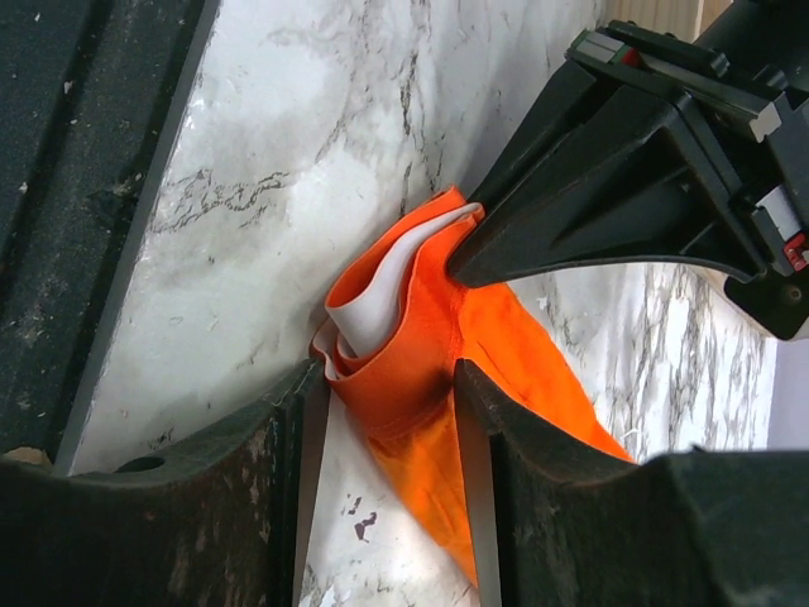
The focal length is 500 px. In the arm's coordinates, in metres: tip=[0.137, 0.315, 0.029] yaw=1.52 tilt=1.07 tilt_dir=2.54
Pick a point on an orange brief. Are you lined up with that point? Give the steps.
Orange brief: at (406, 321)
Where the gripper would land if lowered vertically: (389, 372)
Offset right in the picture ~ 0.003 m
Offset up in the picture ~ 0.015 m
Picture right, in the arm's axes = (cos(yaw), sin(yaw)) = (cos(1.52), sin(1.52)) = (0.051, 0.999)
Picture up, in the arm's axes = (-sin(yaw), cos(yaw)) = (-0.999, 0.051)
Move = offset right * picture right + offset up * picture up = 0.003 * (0.051, 0.999) + 0.015 * (-0.999, 0.051) = (-0.015, 0.004) m
New position = tip + move = (0.137, 0.315) + (-0.015, 0.004) = (0.122, 0.319) m
Distance to move = sqrt((-0.015)**2 + 0.004**2) = 0.016 m
Lined up (within 0.02 m)? 0.016 < 0.02, so yes
